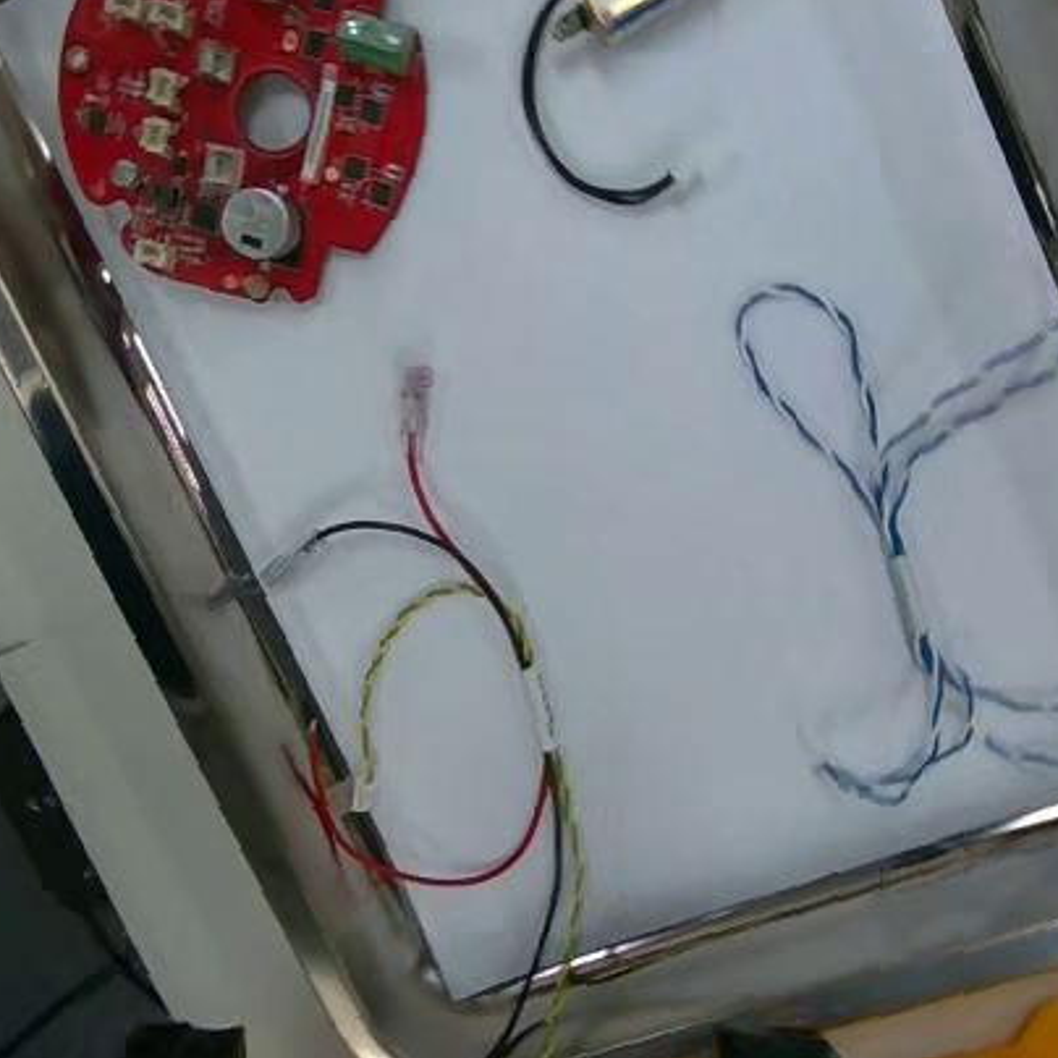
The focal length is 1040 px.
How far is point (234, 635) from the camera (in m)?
0.275
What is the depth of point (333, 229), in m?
0.257
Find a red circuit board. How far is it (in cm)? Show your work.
Location: (370, 155)
Edge pixels: (62, 59), (422, 131)
Apparent size = sqrt((422 - 62)^2 + (131 - 59)^2) = 367 px
True size ≈ 9.0 cm
Depth = focal length * true size / apparent size = 1040 * 9.0 / 367 = 25.5 cm
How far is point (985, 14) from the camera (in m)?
0.219
